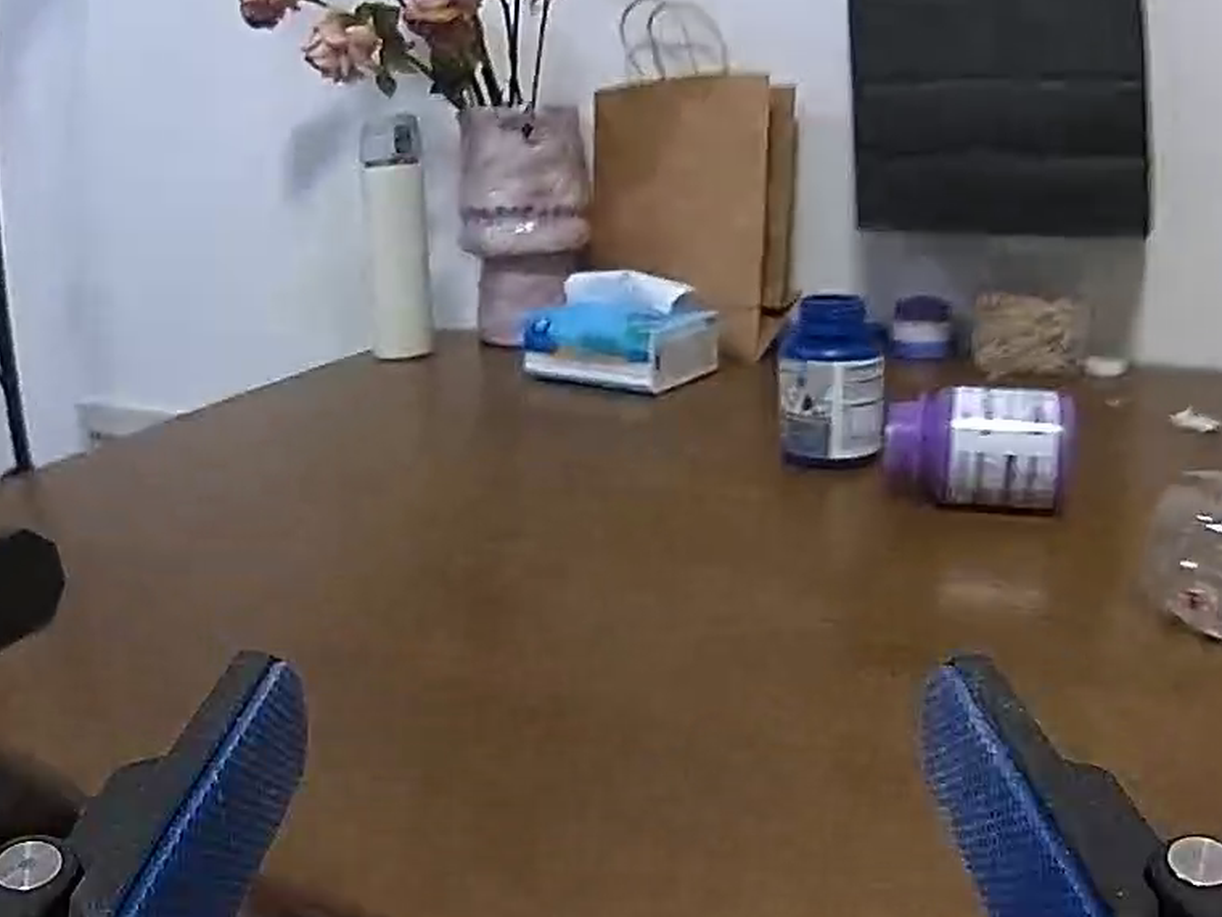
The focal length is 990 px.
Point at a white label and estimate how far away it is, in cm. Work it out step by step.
Pixel: (1007, 446)
Opposite edges: (1000, 505), (1008, 389)
Span in the image = sqrt((1008 - 1000)**2 + (505 - 389)**2) = 116 px
Actual span ~ 6.0 cm
Depth = focal length * actual span / span in the image = 990 * 6.0 / 116 = 51.2 cm
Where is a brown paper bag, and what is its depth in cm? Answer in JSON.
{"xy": [693, 163], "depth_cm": 89.8}
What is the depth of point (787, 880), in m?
0.245
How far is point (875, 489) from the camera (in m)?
0.547
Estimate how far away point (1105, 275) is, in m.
0.836
